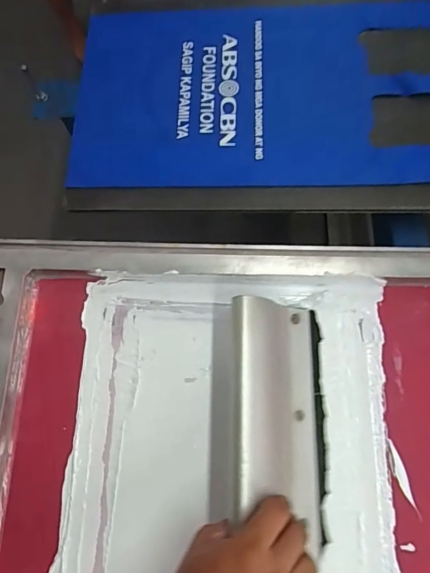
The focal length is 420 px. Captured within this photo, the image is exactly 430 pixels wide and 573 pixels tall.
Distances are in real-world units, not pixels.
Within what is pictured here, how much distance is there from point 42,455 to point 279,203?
2.706 feet

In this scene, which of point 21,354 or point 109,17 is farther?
point 109,17

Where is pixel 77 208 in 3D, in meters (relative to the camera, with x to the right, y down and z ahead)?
(-0.194, -0.112, 0.586)

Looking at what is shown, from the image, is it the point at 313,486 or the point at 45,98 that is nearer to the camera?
the point at 313,486

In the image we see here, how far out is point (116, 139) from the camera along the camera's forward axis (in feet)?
2.102

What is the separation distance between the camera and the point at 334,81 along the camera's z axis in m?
0.637

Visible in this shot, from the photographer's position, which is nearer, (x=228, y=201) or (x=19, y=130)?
(x=228, y=201)

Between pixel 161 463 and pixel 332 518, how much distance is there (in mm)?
185

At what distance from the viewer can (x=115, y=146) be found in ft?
2.090

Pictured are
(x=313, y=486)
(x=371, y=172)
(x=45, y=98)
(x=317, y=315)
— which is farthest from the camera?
(x=45, y=98)

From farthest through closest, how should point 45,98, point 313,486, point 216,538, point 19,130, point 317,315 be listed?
point 19,130, point 45,98, point 317,315, point 313,486, point 216,538

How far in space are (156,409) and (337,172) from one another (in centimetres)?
39.3

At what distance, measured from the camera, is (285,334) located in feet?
1.555

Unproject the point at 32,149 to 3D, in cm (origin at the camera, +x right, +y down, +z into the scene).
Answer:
(-75.8, -57.1, 169.9)

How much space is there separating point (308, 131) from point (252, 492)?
0.475m

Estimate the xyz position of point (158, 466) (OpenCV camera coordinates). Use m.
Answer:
(-0.064, 0.201, 0.482)

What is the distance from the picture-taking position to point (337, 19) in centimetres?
67.0

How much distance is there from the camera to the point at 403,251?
52.5cm

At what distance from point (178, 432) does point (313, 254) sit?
26.2 centimetres

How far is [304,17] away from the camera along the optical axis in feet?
2.236

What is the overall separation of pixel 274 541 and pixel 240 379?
135mm

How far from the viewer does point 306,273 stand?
20.26 inches

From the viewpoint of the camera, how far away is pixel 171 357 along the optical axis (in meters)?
0.506
